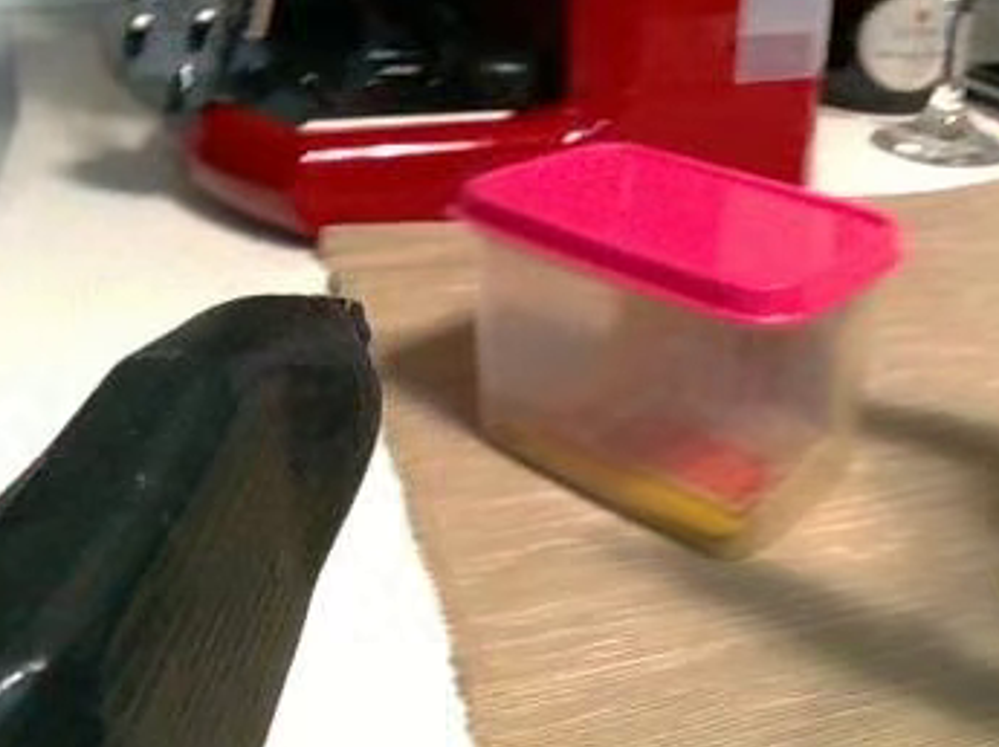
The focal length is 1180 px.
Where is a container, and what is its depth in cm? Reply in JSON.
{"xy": [673, 343], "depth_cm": 25.3}
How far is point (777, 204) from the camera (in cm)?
28.4
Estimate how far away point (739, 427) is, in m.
0.25
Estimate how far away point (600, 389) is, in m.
0.27
